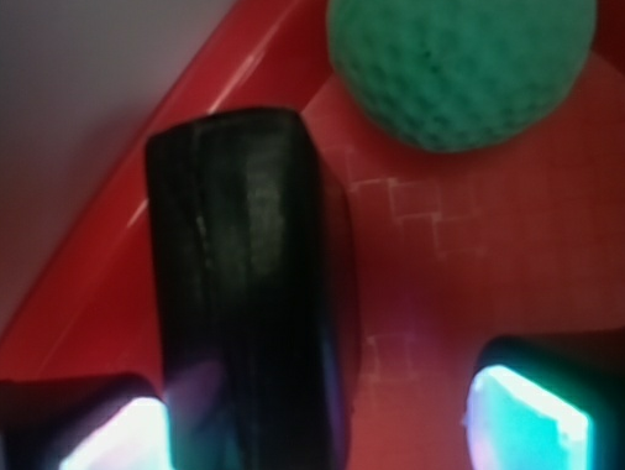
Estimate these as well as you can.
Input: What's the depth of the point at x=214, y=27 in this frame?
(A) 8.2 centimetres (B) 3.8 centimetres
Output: A
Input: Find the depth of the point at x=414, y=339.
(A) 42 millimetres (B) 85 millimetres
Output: B
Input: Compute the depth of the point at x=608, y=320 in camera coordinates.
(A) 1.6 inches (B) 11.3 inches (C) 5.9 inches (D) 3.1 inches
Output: D
